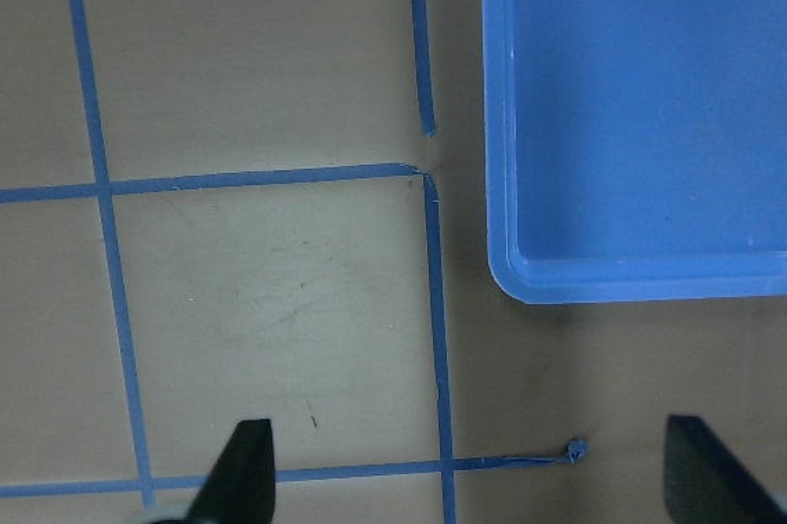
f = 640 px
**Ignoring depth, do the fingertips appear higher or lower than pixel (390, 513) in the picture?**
Higher.

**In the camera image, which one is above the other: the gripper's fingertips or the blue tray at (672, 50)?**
The blue tray at (672, 50).

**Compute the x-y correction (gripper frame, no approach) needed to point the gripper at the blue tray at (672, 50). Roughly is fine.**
Right by 16 cm / up by 13 cm.

